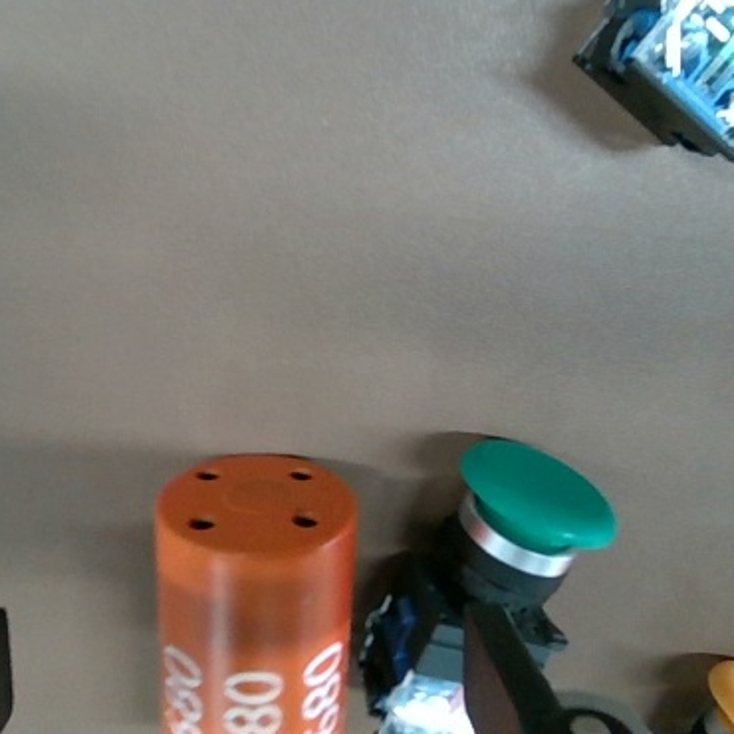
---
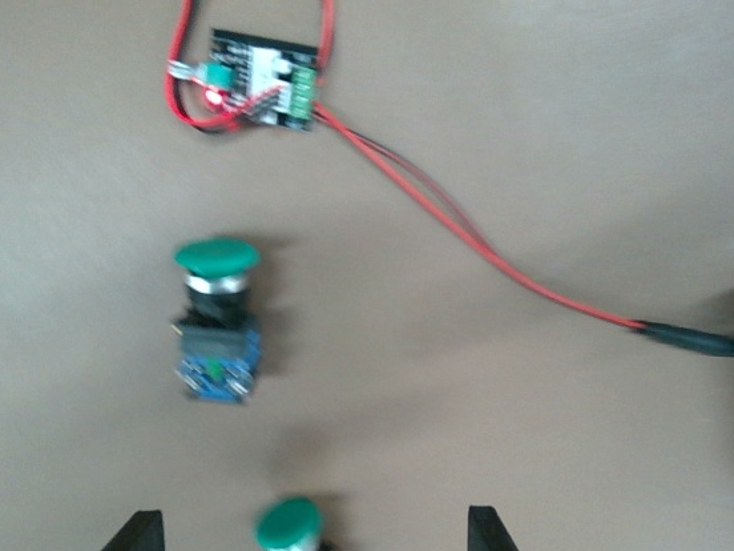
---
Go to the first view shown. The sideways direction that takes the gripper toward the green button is right.
